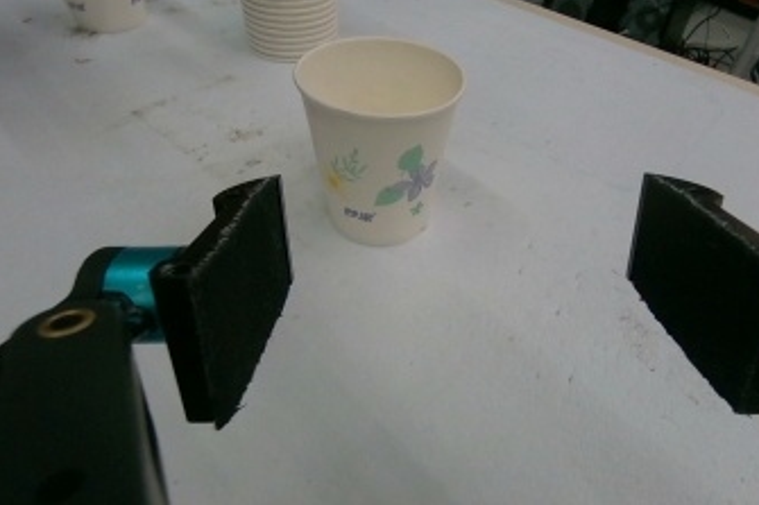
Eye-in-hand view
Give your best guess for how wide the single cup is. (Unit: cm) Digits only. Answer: 6
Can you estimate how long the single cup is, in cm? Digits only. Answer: 10
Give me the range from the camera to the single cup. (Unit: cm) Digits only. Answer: 20
